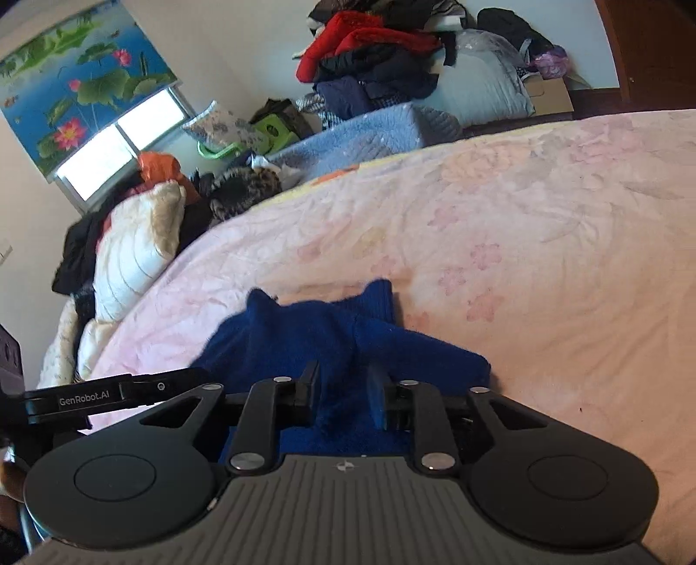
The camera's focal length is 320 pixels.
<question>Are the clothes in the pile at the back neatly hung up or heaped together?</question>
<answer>They are heaped together in a pile.</answer>
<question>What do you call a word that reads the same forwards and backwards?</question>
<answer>It is called a palindrome.</answer>
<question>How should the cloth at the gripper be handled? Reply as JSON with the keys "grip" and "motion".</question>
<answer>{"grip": "pinch a fold of the fabric firmly", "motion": "lift slowly so it does not snag or drag the bedding"}</answer>
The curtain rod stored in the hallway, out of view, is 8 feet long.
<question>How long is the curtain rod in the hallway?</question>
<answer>The curtain rod is 8 feet long.</answer>
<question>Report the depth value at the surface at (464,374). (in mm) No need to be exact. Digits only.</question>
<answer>131</answer>
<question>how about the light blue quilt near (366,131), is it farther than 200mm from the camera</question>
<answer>yes</answer>
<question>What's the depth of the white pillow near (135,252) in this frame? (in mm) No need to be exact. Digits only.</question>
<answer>537</answer>
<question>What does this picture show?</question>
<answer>A black gripper is at a dark blue cloth on a bed with a pale floral cover, with pillows, heaped clothes and a lotus flower picture in the background.</answer>
